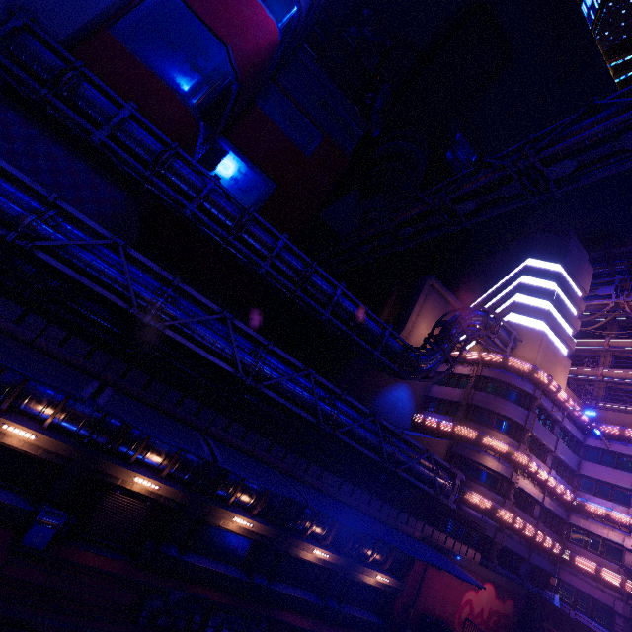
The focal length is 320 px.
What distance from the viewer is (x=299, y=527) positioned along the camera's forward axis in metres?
17.2

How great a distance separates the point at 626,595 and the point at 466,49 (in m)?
66.6

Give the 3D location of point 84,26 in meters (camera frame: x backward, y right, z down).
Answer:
(-16.47, -12.07, -15.10)

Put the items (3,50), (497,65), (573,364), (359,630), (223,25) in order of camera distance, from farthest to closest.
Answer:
(497,65)
(573,364)
(223,25)
(359,630)
(3,50)

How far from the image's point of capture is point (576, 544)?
28.8 m

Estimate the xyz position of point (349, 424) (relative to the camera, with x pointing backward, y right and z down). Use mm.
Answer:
(-17016, 1781, 5823)

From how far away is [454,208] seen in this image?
19.7 m

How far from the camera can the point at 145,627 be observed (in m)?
10.4

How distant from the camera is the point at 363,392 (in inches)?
1200

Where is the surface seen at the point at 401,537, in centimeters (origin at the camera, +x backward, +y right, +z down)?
(-1683, 455, 1181)

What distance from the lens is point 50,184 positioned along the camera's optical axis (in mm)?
15305

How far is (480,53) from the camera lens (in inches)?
1908

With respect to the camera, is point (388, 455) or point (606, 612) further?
point (606, 612)

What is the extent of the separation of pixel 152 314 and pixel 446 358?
23441 mm

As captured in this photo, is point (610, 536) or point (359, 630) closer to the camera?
point (359, 630)

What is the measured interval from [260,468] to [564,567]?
33062 millimetres

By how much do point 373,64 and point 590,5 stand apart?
7639 centimetres

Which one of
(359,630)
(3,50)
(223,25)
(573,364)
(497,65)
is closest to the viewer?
(3,50)

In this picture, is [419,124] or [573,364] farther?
[419,124]

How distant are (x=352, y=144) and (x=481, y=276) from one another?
880 inches

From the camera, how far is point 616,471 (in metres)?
29.2

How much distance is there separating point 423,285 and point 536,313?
11.5 meters

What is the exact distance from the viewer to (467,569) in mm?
22516
